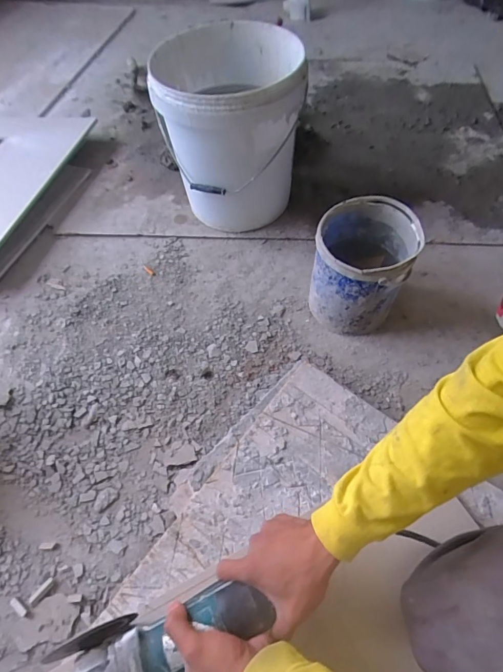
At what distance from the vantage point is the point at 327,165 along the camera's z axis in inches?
39.57

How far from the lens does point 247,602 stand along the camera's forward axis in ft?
1.34

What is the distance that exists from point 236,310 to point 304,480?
36.5 cm

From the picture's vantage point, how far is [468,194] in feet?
3.04

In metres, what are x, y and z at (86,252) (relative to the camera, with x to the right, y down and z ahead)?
(-0.382, -0.194, 0.911)

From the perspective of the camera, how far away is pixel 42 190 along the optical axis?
1.01 metres

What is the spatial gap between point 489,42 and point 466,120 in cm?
43.6

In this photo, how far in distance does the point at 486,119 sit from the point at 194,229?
0.85m

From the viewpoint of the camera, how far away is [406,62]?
3.985 feet

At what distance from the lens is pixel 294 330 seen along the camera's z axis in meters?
0.78

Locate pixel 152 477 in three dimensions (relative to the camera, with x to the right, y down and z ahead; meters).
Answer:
(-0.162, 0.232, 0.644)

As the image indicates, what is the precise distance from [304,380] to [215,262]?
358mm

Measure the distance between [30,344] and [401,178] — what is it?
92.9 cm

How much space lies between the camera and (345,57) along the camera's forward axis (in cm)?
125.5

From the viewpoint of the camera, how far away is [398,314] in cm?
78.4

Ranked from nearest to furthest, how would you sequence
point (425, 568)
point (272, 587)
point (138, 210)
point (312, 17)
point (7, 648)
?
point (272, 587) < point (425, 568) < point (7, 648) < point (138, 210) < point (312, 17)

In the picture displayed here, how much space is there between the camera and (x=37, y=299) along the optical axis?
33.05 inches

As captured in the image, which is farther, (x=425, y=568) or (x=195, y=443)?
(x=195, y=443)

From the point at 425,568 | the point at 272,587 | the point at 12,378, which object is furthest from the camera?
the point at 12,378

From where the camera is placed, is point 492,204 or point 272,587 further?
point 492,204

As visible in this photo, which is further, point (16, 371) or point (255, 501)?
point (16, 371)

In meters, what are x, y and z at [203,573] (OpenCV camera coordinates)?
(-0.062, 0.302, 0.501)

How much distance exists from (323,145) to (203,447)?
828 millimetres
